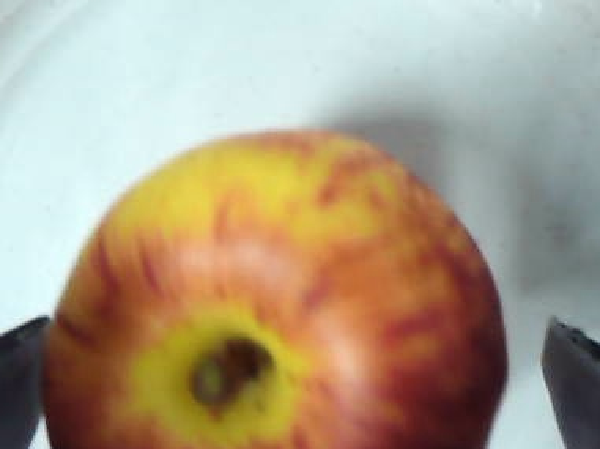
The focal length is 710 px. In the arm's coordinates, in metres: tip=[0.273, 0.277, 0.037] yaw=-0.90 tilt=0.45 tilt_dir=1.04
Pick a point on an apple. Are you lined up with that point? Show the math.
Apple: pixel (276, 347)
Spot straight below the gripper: (314, 336)
Error right in the picture ≈ 0.002 m
Error up in the picture ≈ 0.004 m
Picture right, in the arm's axes = (cos(yaw), sin(yaw)) = (cos(-0.90), sin(-0.90)) = (0.622, -0.783)
Picture up, in the arm's axes = (-sin(yaw), cos(yaw)) = (0.783, 0.622)
Move = error right × picture right + error up × picture up = 0.002 × (0.622, -0.783) + 0.004 × (0.783, 0.622) = (0.004, 0.001) m
Goal = tip + move = (0.273, 0.277) + (0.004, 0.001) = (0.277, 0.278) m
Length of the move = √(0.004² + 0.001²) = 0.004 m
Lined up (within 0.02 m)? 0.004 < 0.02, so yes
